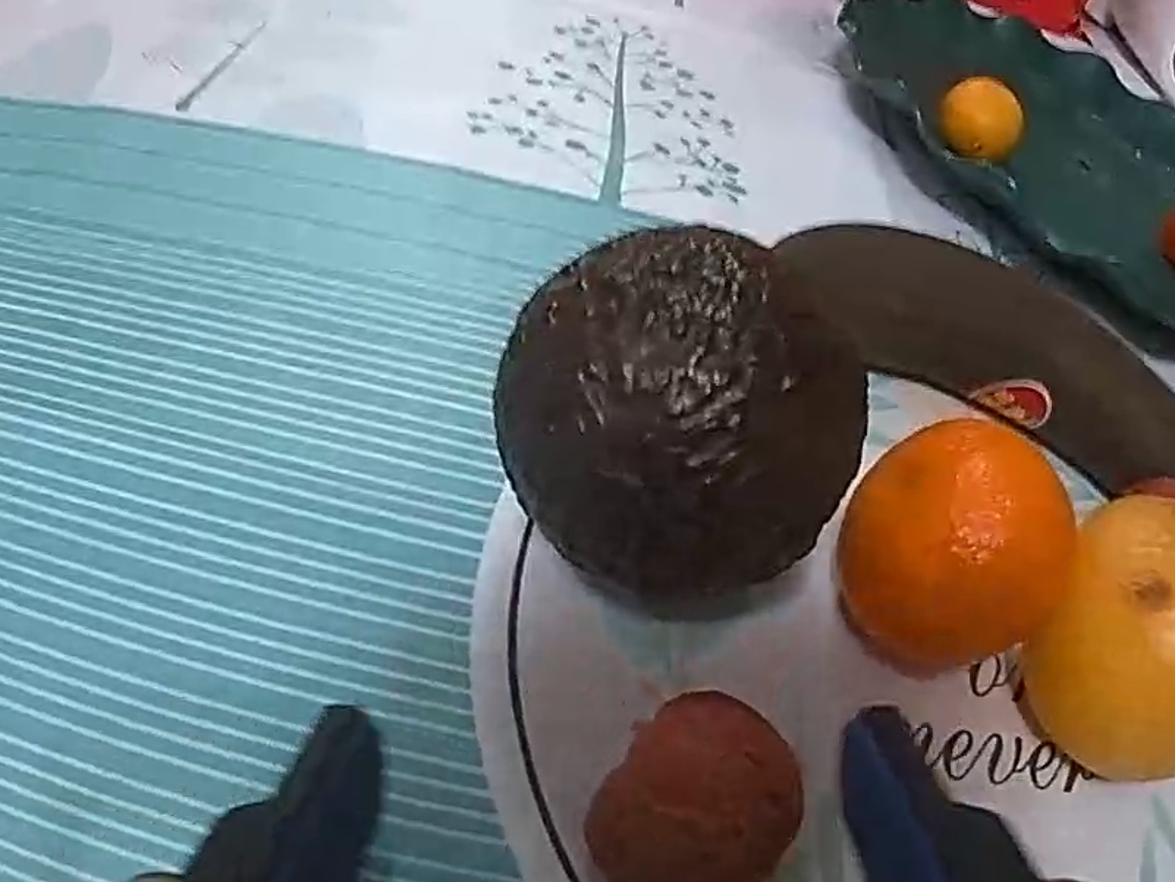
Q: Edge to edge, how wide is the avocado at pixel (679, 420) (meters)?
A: about 0.057 meters
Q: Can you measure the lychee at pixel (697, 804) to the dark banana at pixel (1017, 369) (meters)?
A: about 0.141 meters
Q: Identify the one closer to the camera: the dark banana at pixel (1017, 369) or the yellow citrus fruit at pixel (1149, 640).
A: the yellow citrus fruit
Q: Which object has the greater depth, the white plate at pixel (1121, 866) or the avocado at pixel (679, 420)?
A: the white plate
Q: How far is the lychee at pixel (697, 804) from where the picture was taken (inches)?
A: about 4.5 inches
